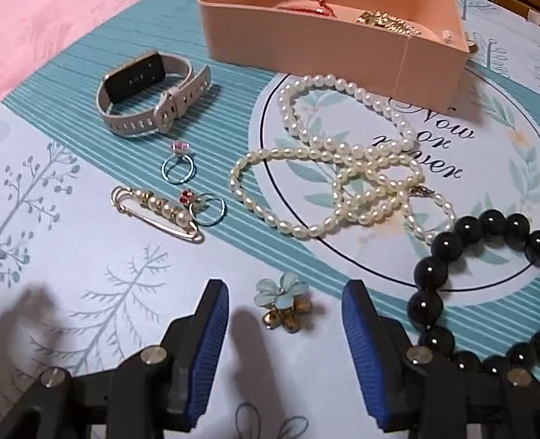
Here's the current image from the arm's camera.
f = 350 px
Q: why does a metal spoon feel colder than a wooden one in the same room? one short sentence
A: Metal conducts heat away from your hand faster than wood does.
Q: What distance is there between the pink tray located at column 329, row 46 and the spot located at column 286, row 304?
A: They're about 150 mm apart.
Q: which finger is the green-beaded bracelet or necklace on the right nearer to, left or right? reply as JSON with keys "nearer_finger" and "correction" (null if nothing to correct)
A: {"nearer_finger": "right", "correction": "the beads on the right are black, not green"}
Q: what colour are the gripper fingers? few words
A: black
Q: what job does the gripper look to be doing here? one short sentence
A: It seems to be picking up small jewelry items from the table, perhaps to put them in the box.
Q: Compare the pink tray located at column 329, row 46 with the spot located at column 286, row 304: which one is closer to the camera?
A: The spot located at column 286, row 304 is closer to the camera.
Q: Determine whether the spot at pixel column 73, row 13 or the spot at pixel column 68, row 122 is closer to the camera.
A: The spot at pixel column 68, row 122.
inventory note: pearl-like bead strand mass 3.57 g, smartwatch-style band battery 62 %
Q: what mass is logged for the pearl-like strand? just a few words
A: 3.57 g
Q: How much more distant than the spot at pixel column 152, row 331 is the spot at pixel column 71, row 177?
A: Close to 44 mm.
